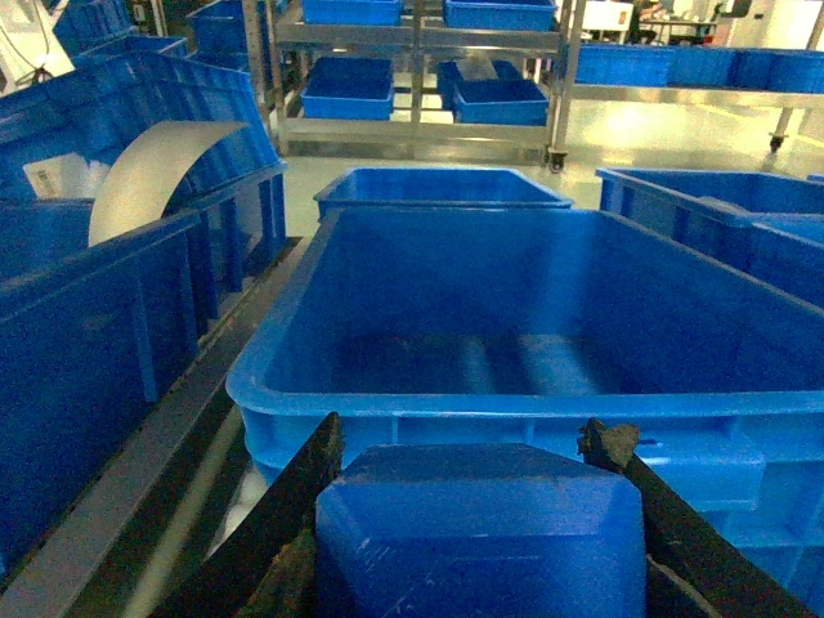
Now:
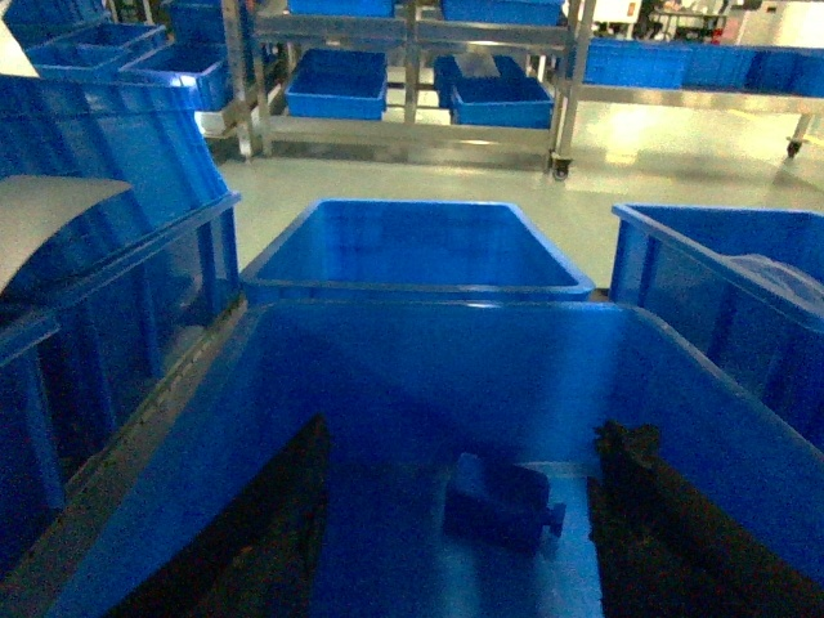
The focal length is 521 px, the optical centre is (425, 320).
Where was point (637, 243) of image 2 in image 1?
[616, 196]
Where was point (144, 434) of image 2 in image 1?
[241, 319]
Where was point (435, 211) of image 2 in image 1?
[449, 175]
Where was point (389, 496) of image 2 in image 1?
[428, 350]
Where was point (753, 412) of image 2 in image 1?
[668, 242]
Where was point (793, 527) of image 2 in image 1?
[687, 299]
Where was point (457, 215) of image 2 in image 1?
[467, 178]
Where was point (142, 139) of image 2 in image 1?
[225, 109]
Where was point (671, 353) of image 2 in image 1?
[624, 229]
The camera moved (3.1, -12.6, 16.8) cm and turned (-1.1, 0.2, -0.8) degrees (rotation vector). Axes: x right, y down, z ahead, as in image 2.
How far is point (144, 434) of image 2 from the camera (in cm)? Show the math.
In image 1: (241, 319)
Lens distortion: small
Corrected for the turn = (241, 319) rotated by (1.1, -0.2, 0.8) degrees = (239, 306)
Parallax in y = 306 - 434 = -128 px
Pixels from centre = 306 - 320 = -14 px
Depth = (focal length * move down - pixels from centre * move ahead) / parallax = (521 * (-12.6) - (-14) * 16.8) / (-128) = (-6564.6 - (-235.2)) / (-128) = -6329.4 / (-128) = 49.4 cm
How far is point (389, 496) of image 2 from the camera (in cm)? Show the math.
In image 1: (428, 350)
Lens distortion: small
Corrected for the turn = (428, 350) rotated by (1.1, -0.2, 0.8) degrees = (426, 340)
Parallax in y = 340 - 496 = -156 px
Pixels from centre = 340 - 320 = 20 px
Depth = (focal length * move down - pixels from centre * move ahead) / parallax = (521 * (-12.6) - 20 * 16.8) / (-156) = (-6564.6 - 336) / (-156) = -6900.6 / (-156) = 44.2 cm
